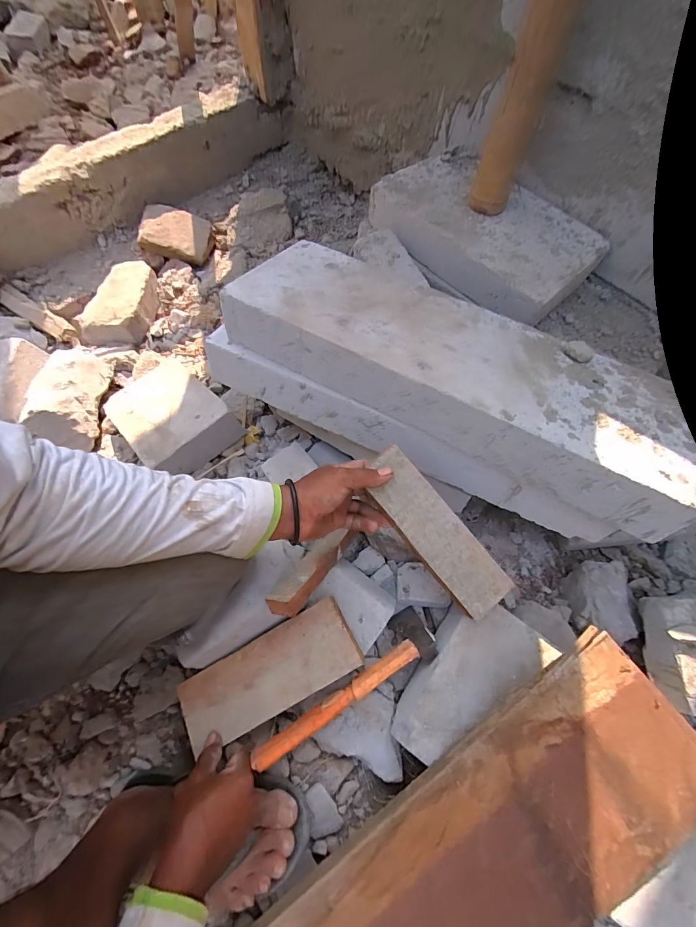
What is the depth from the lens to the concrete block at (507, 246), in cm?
67.4
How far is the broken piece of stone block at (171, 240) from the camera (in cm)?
90.2
